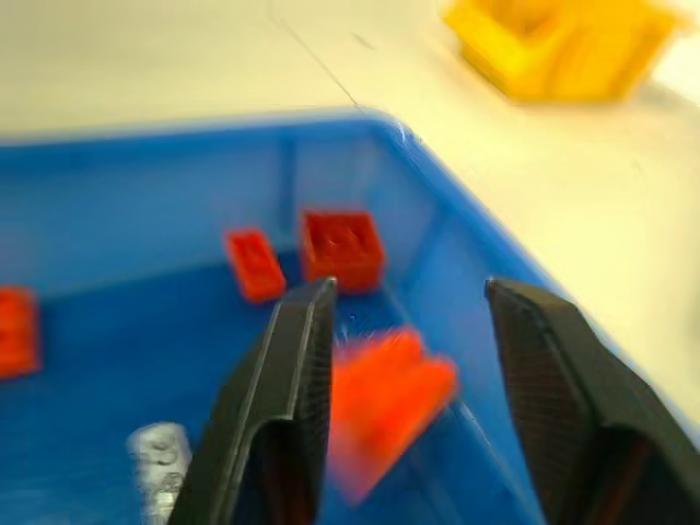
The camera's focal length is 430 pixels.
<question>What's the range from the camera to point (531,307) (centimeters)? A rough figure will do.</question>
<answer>about 8 cm</answer>
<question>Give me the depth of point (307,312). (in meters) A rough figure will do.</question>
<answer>about 0.08 m</answer>
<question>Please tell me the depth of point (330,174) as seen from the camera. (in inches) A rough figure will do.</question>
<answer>about 8 in</answer>
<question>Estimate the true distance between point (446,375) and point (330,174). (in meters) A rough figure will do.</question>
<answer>about 0.10 m</answer>
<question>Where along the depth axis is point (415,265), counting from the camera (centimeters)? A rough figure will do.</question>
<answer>about 18 cm</answer>
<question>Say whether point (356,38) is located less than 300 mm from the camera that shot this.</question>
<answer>no</answer>
